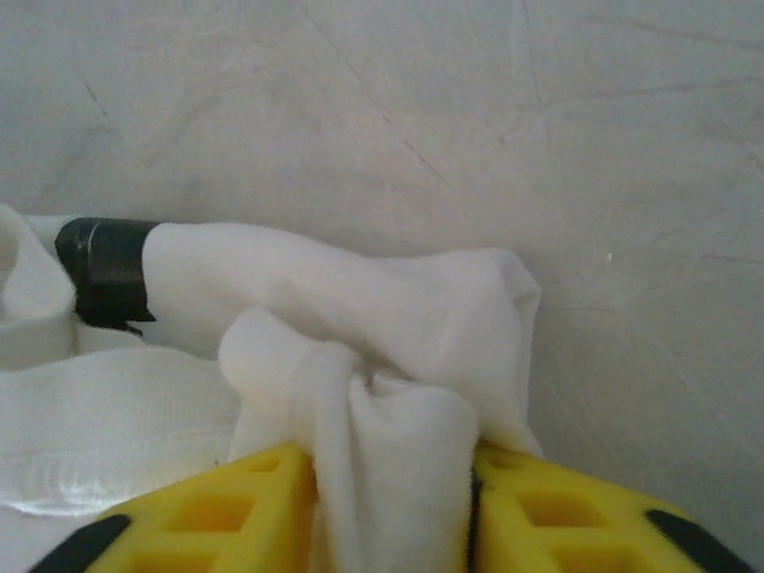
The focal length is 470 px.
[INFO] the t-shirt at (394, 407) fingertip range: 2.6 centimetres
